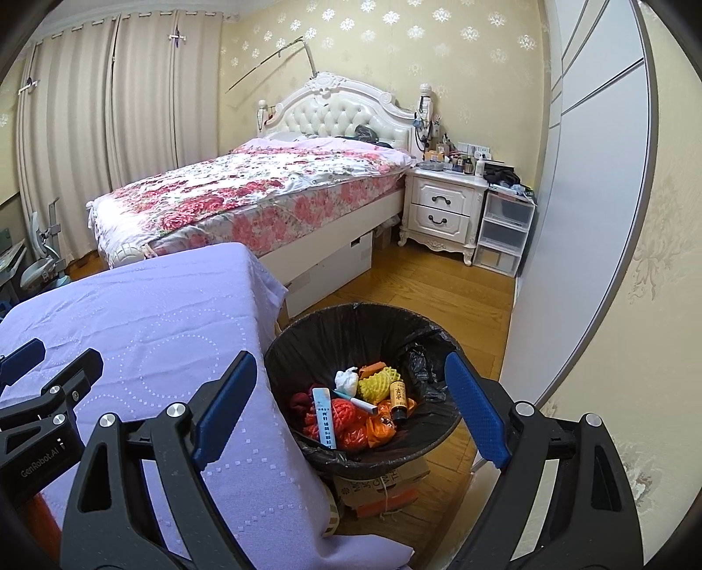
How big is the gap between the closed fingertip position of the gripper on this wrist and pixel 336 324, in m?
0.305

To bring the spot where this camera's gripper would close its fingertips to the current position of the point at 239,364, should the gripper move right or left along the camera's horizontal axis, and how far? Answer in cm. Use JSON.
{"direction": "left", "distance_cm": 4.4}

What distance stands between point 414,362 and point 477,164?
1.632m

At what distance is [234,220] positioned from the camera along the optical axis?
2.440 ft

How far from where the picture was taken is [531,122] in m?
1.325

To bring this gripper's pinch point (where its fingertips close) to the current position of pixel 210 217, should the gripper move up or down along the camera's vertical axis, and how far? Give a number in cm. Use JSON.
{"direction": "up", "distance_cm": 22.3}

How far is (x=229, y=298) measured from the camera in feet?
1.053

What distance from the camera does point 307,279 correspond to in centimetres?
121.2

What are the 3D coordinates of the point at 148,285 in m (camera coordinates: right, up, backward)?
(-0.329, -0.003, -0.347)

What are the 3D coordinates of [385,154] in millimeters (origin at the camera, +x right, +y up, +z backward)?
(199, 776, -1491)

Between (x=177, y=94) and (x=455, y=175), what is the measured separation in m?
2.886

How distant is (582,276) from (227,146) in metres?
3.539

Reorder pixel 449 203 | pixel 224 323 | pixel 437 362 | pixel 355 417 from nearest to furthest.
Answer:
pixel 224 323
pixel 355 417
pixel 437 362
pixel 449 203

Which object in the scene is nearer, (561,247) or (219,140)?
(561,247)

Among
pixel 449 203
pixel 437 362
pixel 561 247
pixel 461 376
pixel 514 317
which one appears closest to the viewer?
pixel 461 376

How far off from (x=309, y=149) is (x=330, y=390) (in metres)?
1.788

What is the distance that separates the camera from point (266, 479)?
0.147 m

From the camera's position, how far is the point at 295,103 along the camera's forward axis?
85.20 inches

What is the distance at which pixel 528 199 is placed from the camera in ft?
4.272

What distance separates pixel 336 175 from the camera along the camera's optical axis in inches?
44.04

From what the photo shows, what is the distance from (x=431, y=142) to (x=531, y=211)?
2.947 feet

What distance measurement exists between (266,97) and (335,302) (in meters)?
2.522

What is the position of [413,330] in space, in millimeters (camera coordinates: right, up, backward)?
(99, -76, -419)

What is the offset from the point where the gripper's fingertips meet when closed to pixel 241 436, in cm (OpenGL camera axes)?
(-8.7, -8.3, -4.4)

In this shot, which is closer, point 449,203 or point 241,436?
point 241,436

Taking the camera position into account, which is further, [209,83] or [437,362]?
[209,83]

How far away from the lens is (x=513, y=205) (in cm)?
139.1
